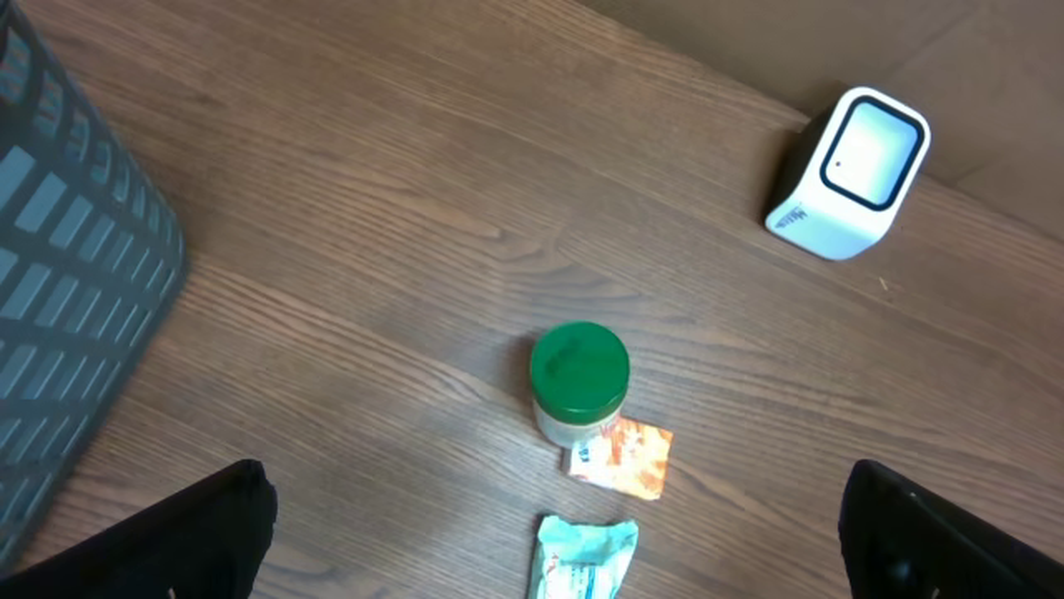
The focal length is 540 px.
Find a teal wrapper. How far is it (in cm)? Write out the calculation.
Position in the image: (582, 559)
Opposite edges: (535, 556), (629, 562)
Size in pixels = √((629 − 535)² + (562 − 556)²) = 94 px
Actual size ≈ 6.8 cm
Depth = focal length × actual size / size in pixels = 540 × 6.8 / 94 = 39.1 cm
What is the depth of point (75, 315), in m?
0.28
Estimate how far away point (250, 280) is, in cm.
41.5
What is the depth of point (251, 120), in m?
0.44
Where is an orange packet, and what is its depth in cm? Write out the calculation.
Position in the image: (619, 460)
Opposite edges: (578, 443), (666, 467)
Size in pixels = √((666 − 578)² + (467 − 443)²) = 91 px
Actual size ≈ 7.1 cm
Depth = focal length × actual size / size in pixels = 540 × 7.1 / 91 = 42.1 cm
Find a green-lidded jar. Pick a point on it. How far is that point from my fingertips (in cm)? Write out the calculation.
Where the fingertips would meet: pixel (528, 491), depth ≈ 9.5 cm
Green-lidded jar: pixel (582, 366), depth ≈ 35.3 cm
Ahead = object depth − fingertip depth = 35.3 − 9.5 = 25.8 cm
Right of the fingertips ≈ 3.3 cm
Down from the fingertips ≈ 1.0 cm
Total distance = √(ahead² + right² + down²) = √(25.8² + 3.3² + 1.0²) = 26.0 cm
